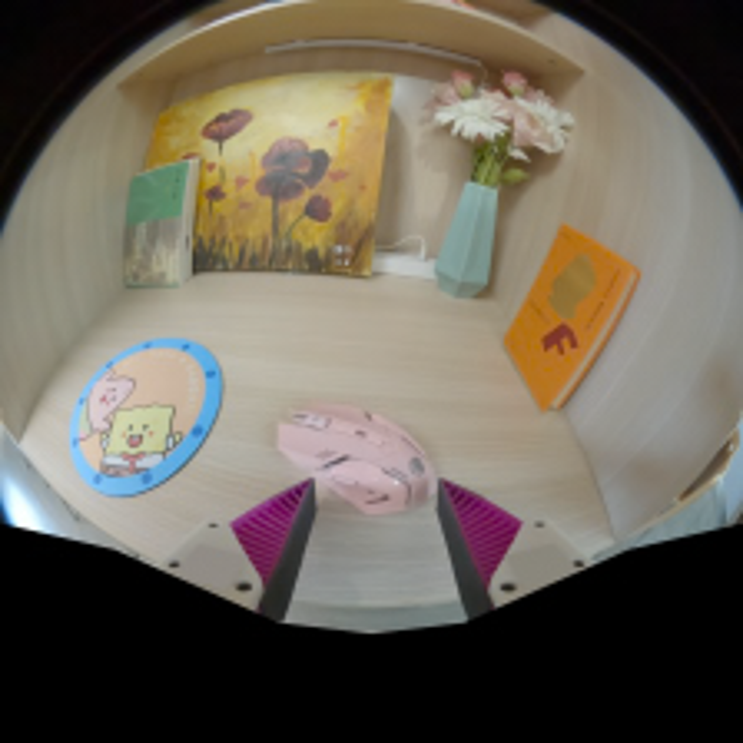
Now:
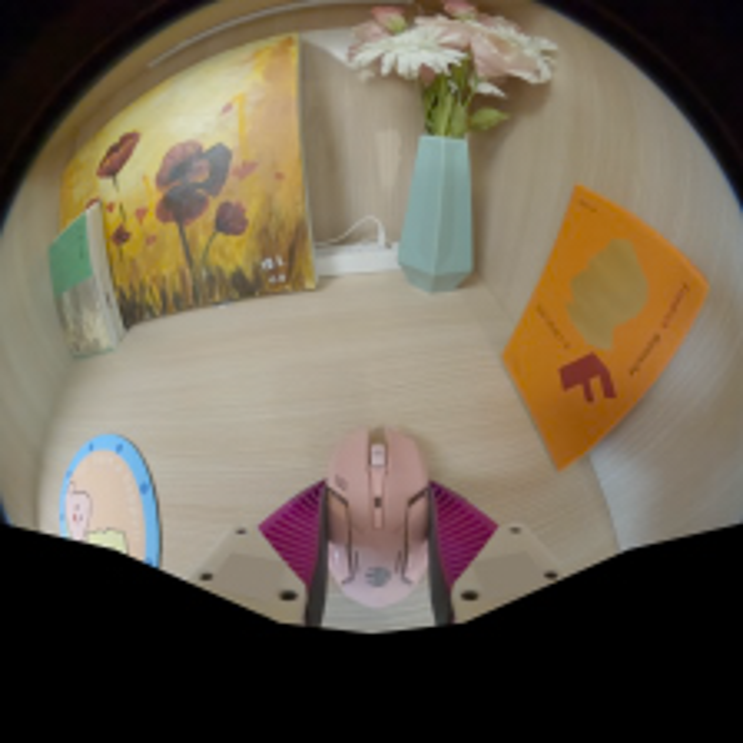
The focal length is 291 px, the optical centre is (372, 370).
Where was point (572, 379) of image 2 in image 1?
[549, 342]
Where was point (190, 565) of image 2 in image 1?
[247, 431]
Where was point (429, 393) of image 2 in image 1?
[450, 350]
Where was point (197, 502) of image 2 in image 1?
[266, 386]
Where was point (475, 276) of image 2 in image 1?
[488, 292]
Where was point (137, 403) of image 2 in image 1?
[209, 321]
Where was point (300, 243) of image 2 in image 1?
[366, 240]
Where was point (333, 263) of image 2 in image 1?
[383, 263]
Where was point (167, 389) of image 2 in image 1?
[242, 316]
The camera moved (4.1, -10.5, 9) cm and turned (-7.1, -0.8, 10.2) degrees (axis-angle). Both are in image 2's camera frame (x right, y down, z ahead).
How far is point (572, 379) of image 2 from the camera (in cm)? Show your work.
Match in image 1: (549, 342)
Lens distortion: too large to triangulate
Estimated depth ≈ 17.7 cm
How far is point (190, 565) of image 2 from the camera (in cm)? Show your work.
Match in image 1: (247, 431)
Lens distortion: too large to triangulate
Estimated depth ≈ 14.4 cm
